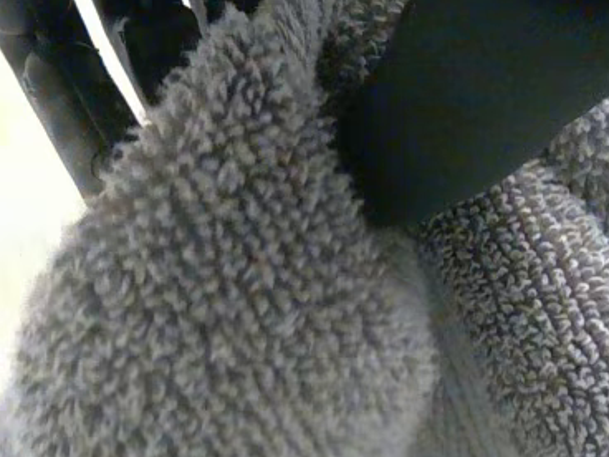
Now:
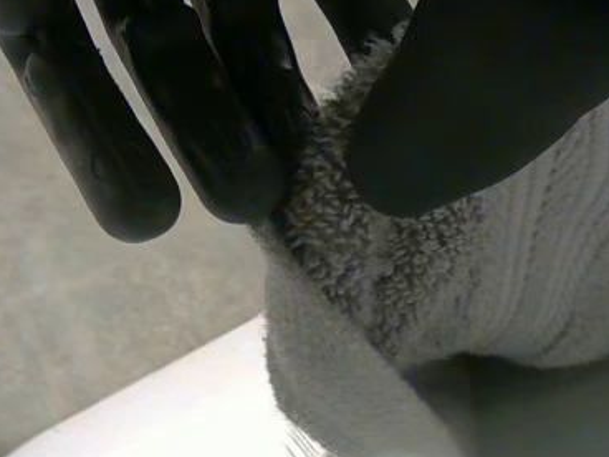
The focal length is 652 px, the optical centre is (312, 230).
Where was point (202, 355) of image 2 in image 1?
out of view
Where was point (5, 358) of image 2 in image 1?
out of view
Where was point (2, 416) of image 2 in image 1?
out of view
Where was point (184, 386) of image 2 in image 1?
out of view
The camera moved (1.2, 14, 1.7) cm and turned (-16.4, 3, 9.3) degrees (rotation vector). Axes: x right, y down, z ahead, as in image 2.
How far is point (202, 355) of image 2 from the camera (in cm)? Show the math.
Match in image 1: out of view, so can't triangulate
Estimated depth ≈ 64.8 cm
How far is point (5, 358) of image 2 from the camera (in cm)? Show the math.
Match in image 1: out of view, so can't triangulate
Estimated depth ≈ 64.8 cm
